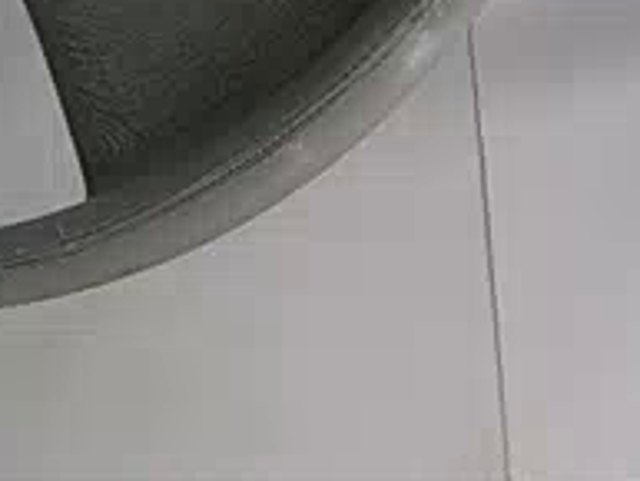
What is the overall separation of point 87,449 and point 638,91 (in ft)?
1.251

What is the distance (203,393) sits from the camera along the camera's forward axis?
16.40 inches

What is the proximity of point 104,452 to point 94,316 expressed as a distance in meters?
0.082

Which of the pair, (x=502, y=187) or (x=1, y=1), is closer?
(x=502, y=187)

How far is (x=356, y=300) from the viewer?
1.370 feet

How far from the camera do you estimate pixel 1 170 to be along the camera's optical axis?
0.444m

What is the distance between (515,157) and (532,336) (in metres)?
0.102

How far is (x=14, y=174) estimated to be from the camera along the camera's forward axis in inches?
17.44

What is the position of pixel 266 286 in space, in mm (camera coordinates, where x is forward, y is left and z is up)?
(422, 32, -28)

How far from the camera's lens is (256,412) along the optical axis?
413 millimetres

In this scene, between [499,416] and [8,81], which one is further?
[8,81]

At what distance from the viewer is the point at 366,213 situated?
0.422 meters

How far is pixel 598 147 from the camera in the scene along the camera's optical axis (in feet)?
1.371

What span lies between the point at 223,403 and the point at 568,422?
19.5 cm

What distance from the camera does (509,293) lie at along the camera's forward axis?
413 millimetres

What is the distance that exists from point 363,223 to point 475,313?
82 mm

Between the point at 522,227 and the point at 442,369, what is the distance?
0.305ft

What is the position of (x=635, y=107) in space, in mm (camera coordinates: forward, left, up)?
(419, -177, 74)

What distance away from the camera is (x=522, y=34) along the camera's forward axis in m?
0.427

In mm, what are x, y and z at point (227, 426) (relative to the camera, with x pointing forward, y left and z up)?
(413, 55, -109)
